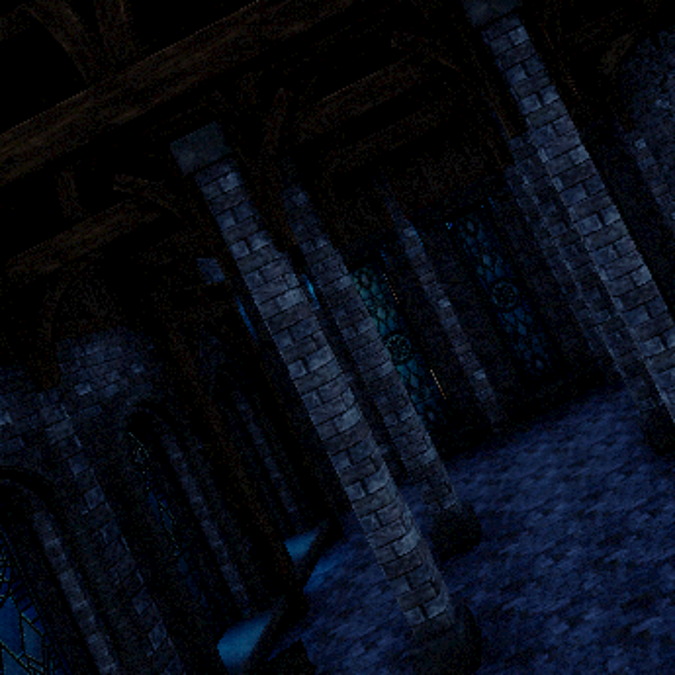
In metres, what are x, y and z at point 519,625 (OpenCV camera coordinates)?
(2.36, 3.52, 8.27)

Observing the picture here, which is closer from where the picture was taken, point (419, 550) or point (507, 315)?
point (419, 550)

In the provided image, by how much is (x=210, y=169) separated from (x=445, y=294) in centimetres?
850

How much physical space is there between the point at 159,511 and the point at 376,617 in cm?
380

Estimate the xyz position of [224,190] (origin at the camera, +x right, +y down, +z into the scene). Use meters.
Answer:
(-1.34, -1.86, 7.90)

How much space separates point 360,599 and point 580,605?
4547 millimetres

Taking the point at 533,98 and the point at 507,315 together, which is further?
the point at 507,315

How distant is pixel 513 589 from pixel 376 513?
259cm

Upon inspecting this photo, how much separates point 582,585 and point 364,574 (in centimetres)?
504

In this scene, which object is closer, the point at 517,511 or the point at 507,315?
the point at 517,511

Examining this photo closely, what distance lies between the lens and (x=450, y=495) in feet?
36.1

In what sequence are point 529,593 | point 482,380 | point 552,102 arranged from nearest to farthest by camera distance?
point 552,102
point 529,593
point 482,380

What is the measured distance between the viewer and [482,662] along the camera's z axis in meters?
8.06

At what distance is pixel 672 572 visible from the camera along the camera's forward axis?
7400 mm

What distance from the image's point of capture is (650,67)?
13.2 metres

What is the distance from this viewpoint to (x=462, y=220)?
1529 centimetres

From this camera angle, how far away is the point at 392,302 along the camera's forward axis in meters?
16.0

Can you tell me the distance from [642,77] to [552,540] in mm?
10746

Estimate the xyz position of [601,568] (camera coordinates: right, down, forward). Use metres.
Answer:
(3.50, 2.95, 8.30)

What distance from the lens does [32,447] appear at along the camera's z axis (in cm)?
883

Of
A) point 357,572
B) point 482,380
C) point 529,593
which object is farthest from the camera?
point 482,380

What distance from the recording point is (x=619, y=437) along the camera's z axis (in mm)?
11643

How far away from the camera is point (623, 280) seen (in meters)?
7.00
